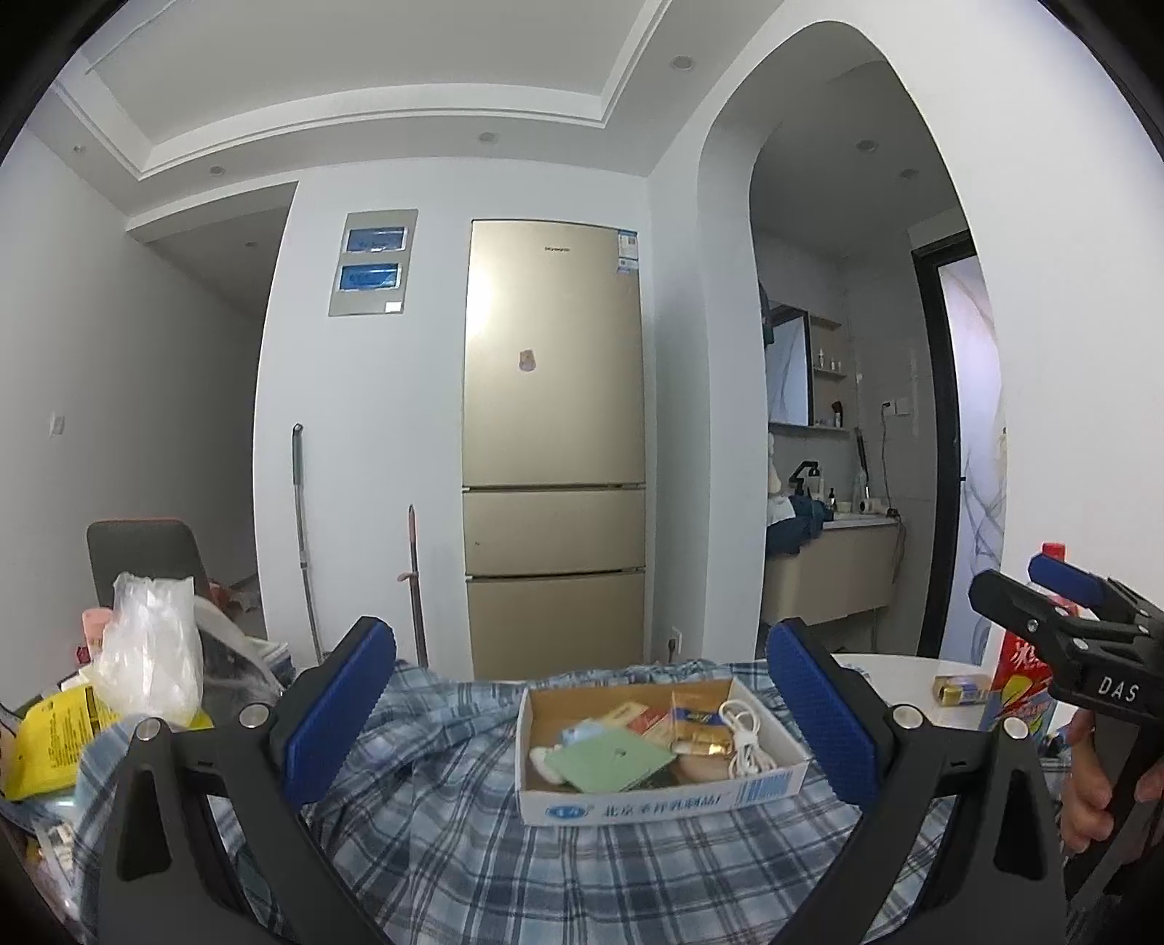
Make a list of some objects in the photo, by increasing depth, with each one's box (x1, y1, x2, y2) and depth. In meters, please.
- white coiled cable: [719, 699, 777, 779]; 0.331 m
- yellow plastic package: [671, 691, 734, 757]; 0.362 m
- white cardboard box: [515, 680, 810, 827]; 0.450 m
- white round table: [834, 653, 1075, 732]; 0.467 m
- gold refrigerator: [463, 220, 645, 680]; 1.245 m

